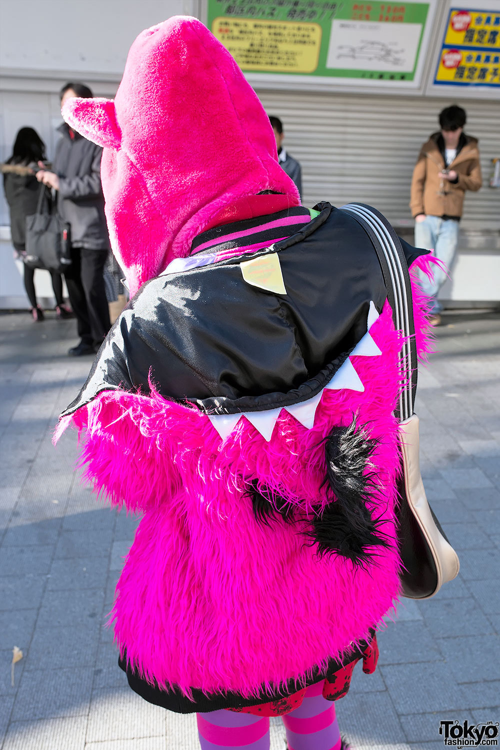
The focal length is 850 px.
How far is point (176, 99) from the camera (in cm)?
156.5
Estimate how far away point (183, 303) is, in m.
1.52
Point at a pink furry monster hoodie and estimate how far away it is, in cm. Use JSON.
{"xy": [231, 437], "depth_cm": 154.8}
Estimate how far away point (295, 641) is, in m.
1.69
